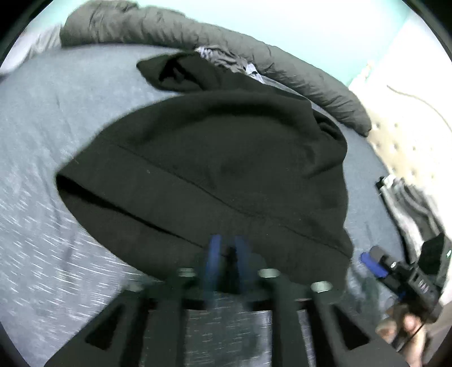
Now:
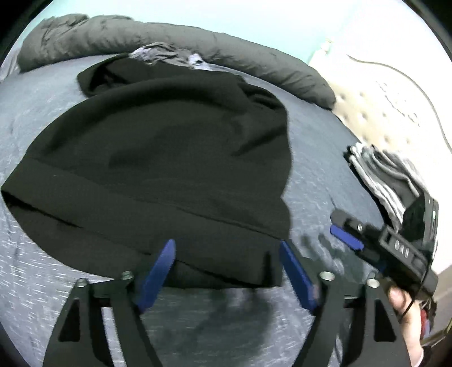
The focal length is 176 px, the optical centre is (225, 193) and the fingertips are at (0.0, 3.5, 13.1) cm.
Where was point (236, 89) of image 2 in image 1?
[309, 115]
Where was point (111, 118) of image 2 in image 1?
[208, 121]
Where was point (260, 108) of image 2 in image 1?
[326, 137]
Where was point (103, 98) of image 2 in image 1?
[198, 99]
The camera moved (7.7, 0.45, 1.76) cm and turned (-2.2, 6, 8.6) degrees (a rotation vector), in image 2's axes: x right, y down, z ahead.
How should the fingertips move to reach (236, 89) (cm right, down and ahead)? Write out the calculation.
Same point in image 1: (309, 115)
Lens distortion: too large to triangulate
Depth by eye ≈ 22.5 cm
Right of the camera ≈ 1.6 cm
Down from the camera ≈ -15.4 cm
Offset = (right, down, depth) − fingertips = (1.6, -15.4, 22.5) − (0.0, 3.5, 13.1) = (1.6, -18.9, 9.4) cm
Between the fingers? no
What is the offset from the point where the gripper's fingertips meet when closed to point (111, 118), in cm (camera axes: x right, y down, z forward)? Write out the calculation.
Same point in image 1: (208, 121)
Lens distortion: too large to triangulate
Depth by eye ≈ 15.0 cm
Right of the camera ≈ -12.6 cm
Down from the camera ≈ -8.4 cm
Offset = (right, down, depth) − fingertips = (-12.6, -8.4, 15.0) − (0.0, 3.5, 13.1) = (-12.6, -11.9, 1.9) cm
Between the fingers? no
